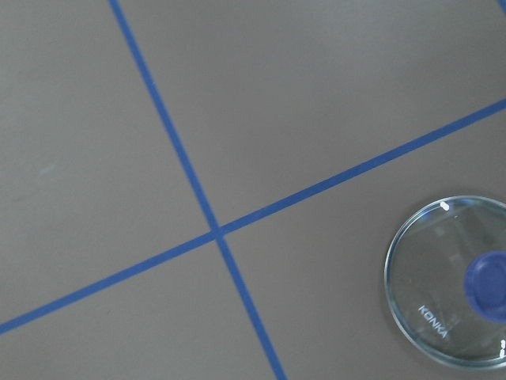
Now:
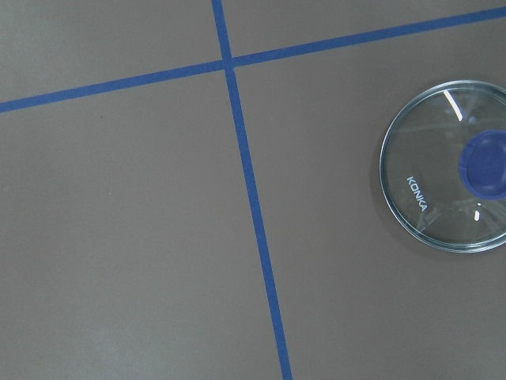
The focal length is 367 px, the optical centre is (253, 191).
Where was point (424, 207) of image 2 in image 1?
[443, 333]
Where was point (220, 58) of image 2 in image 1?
[208, 230]
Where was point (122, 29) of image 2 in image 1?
[112, 225]
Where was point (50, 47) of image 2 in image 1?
[48, 257]
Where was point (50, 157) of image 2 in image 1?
[65, 364]
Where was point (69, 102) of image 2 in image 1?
[75, 305]
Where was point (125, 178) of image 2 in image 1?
[141, 369]
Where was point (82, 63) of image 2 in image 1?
[81, 265]
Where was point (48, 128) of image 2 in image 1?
[58, 336]
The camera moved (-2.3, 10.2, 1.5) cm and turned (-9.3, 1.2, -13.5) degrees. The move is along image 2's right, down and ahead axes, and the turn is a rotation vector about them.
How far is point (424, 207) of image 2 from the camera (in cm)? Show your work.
In image 1: (443, 333)
Lens distortion: small
Without the rotation = (443, 333) rotated by (9.3, -1.2, 13.5) degrees = (394, 304)
Parallax in y = 304 - 207 = 97 px
Pixels from centre = 304 - 191 = 113 px
Depth = (focal length × move down - pixels from centre × move ahead) / parallax = (367 × 10.2 - 113 × 1.5) / 97 = (3743.4 - 169.5) / 97 = 3573.9 / 97 = 36.8 cm
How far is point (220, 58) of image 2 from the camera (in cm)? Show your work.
In image 1: (208, 230)
Lens distortion: small
Without the rotation = (208, 230) rotated by (9.3, -1.2, 13.5) degrees = (199, 158)
Parallax in y = 158 - 58 = 100 px
Pixels from centre = 158 - 191 = -33 px
Depth = (focal length × move down - pixels from centre × move ahead) / parallax = (367 × 10.2 - (-33) × 1.5) / 100 = (3743.4 - (-49.5)) / 100 = 3792.9 / 100 = 37.9 cm
